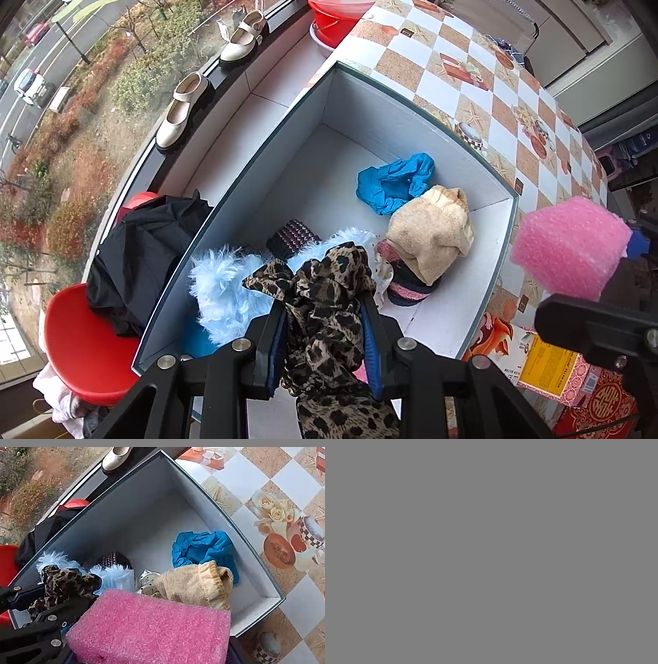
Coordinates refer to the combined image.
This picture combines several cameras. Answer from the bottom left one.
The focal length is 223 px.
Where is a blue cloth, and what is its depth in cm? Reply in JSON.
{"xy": [201, 547], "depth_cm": 25.7}
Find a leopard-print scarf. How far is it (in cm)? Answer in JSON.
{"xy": [64, 583], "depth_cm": 17.7}
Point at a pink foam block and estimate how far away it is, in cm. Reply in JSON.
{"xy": [154, 644], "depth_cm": 9.2}
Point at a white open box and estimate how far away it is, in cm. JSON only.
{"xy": [269, 583], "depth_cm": 19.3}
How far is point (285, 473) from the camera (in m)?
0.268
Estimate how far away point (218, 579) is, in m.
0.210
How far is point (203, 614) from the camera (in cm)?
10.5
